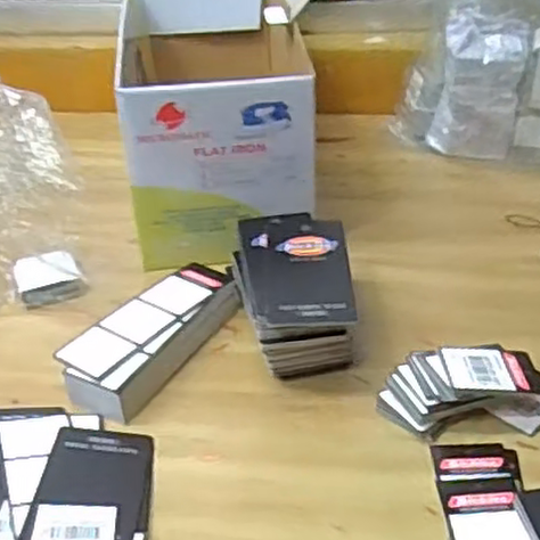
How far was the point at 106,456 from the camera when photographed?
1.304 feet

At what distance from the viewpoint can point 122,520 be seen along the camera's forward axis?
36.0cm

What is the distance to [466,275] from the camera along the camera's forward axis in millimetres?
540

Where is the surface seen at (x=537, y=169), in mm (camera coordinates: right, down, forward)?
(229, -87, 663)

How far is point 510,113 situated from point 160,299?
346 millimetres

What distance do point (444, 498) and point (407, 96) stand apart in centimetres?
44.4

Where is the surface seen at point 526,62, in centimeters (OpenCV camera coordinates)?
(20.5, -16.6, 61.9)

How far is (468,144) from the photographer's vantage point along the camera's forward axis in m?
0.675

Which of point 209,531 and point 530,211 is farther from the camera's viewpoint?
point 530,211

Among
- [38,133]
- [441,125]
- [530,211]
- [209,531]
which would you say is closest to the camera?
[209,531]

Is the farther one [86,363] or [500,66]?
[500,66]

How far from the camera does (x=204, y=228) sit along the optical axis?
54.0 centimetres

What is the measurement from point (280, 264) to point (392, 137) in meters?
0.298

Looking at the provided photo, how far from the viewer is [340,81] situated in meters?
0.771

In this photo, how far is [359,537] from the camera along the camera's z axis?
0.361 m

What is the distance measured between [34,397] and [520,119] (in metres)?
0.444

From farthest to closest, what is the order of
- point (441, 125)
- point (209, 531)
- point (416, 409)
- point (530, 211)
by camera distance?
point (441, 125) > point (530, 211) > point (416, 409) > point (209, 531)

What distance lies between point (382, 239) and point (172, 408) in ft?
0.734

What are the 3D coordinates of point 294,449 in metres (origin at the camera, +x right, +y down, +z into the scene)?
(0.013, 0.096, 0.412)

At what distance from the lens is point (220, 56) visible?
74.1 centimetres

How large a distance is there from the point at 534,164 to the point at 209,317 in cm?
34.7

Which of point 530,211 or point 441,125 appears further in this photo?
point 441,125

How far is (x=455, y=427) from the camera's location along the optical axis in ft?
1.346
